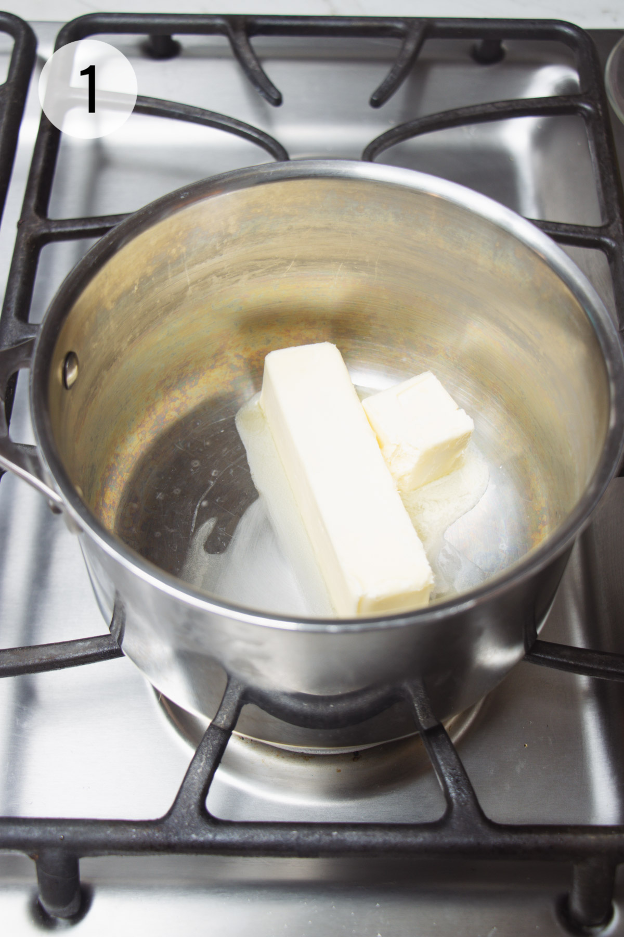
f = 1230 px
- Could you estimate how much farther point (115,73) is from the camera than point (160,518)? [mm] Just the number.
= 81
- Checking: how far is the block of butter at (341,484) from the pot interior at (353,300)? [mm] Just the number.
= 92
- How far into the scene is the pot interior at (353,300), counting from the camera? [mm] Just the number.
= 499
- Give me the depth of the block of butter at (341,484). [mm] Just the number.
= 445
- What's the distance to point (361,129) from the camera position? [mm] Just the number.
= 558
- Find the distance between point (160,518) and point (361,129). [mm] Just the number.
= 208
